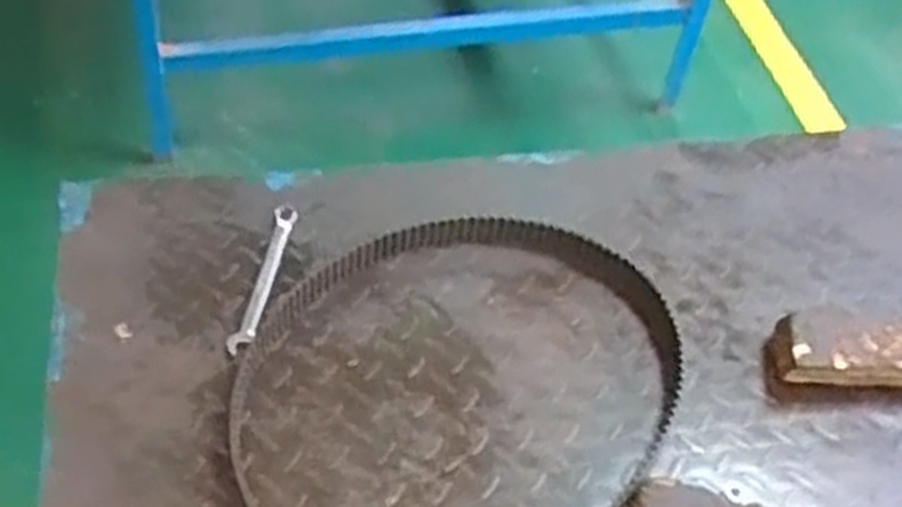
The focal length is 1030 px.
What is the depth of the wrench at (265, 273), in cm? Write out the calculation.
Edges: (290, 207), (233, 359)
Physical size across the view: about 14.7 cm
Apparent size = sqrt((290 - 233)^2 + (359 - 207)^2) = 162 px
Depth = focal length * physical size / apparent size = 1030 * 14.7 / 162 = 93.5 cm
